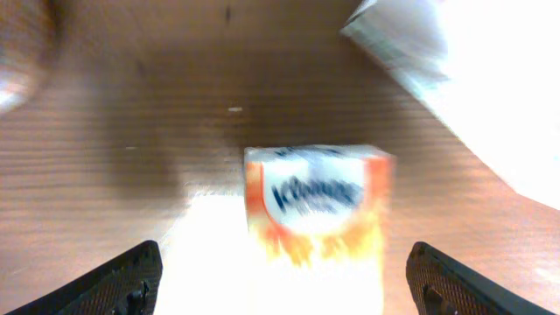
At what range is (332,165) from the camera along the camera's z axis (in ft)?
0.33

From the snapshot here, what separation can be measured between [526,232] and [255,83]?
0.16 metres

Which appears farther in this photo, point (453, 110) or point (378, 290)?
point (378, 290)

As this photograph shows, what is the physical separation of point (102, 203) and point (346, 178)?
10.5cm

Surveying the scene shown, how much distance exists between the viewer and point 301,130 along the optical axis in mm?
126

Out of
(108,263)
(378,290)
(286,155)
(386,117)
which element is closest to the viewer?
(108,263)

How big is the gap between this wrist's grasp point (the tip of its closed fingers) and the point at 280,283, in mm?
16

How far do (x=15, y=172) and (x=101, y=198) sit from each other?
34 mm

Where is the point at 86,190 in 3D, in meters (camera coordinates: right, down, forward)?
(-0.085, 0.014, 0.121)

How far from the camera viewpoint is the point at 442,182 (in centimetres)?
13.9

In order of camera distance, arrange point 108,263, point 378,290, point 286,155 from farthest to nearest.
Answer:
point 378,290 > point 286,155 > point 108,263

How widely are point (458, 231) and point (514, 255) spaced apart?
0.04 metres

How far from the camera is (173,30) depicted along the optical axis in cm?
11.1

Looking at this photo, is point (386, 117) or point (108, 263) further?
point (386, 117)

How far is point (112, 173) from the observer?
0.397 feet

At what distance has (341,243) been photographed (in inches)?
4.11

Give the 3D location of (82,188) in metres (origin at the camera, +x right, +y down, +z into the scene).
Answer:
(-0.086, 0.013, 0.121)

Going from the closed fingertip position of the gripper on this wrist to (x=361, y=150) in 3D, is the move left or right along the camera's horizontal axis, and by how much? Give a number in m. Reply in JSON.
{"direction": "right", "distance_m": 0.034}

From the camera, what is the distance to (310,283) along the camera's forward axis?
106mm

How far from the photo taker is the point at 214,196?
128 millimetres

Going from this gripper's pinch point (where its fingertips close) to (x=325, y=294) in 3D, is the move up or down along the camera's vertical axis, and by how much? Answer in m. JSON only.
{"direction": "down", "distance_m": 0.019}

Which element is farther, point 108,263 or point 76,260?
point 76,260

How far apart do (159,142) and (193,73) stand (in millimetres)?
32

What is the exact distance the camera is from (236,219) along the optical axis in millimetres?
132

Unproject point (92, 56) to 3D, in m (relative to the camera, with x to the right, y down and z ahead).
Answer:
(-0.074, -0.040, 0.110)

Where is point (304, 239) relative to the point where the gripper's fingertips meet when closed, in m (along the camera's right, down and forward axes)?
(0.009, -0.004, 0.007)

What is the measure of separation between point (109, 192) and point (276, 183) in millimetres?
77
